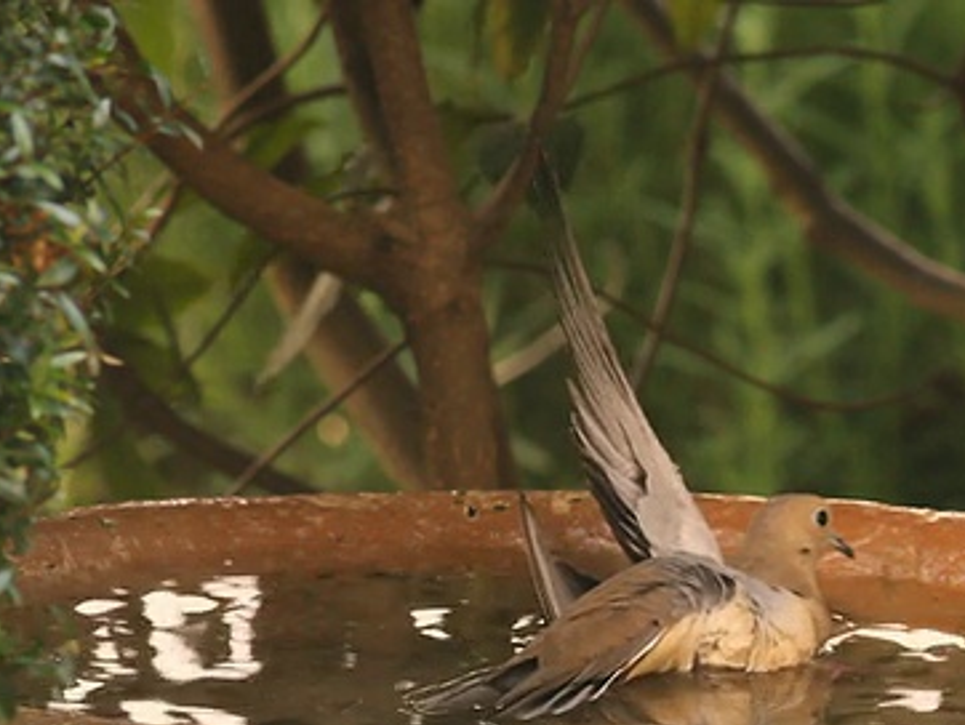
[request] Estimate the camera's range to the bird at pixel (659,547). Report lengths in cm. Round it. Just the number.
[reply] 180
